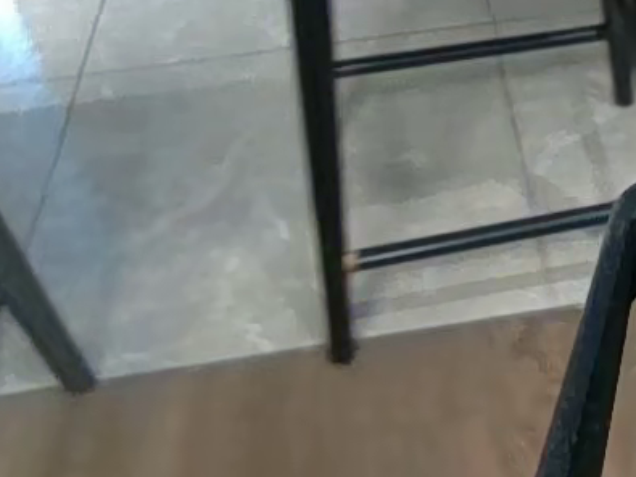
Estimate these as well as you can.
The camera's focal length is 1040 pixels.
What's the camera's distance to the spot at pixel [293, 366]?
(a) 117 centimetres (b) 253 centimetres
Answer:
(a)
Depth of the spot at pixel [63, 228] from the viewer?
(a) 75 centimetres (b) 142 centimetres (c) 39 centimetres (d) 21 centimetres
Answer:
(b)
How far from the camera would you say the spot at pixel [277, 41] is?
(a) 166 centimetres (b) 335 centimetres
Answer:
(a)
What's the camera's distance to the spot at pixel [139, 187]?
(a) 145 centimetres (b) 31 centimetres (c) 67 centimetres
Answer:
(a)
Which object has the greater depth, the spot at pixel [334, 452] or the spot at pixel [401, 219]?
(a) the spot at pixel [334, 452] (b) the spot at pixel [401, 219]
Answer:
(b)
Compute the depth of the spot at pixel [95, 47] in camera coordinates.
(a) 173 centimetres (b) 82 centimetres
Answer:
(a)
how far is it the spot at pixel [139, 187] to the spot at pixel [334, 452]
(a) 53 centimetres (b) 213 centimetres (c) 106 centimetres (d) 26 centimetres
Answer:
(a)
